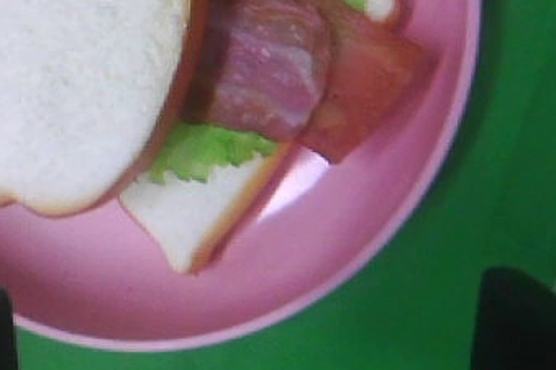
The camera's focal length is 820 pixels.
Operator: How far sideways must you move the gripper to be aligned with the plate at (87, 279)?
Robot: Left 4.5 cm
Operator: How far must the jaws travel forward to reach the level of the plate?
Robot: About 13.5 cm
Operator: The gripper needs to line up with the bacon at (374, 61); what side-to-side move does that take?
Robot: Right 4.4 cm
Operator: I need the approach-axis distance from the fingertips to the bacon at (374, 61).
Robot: About 12.5 cm
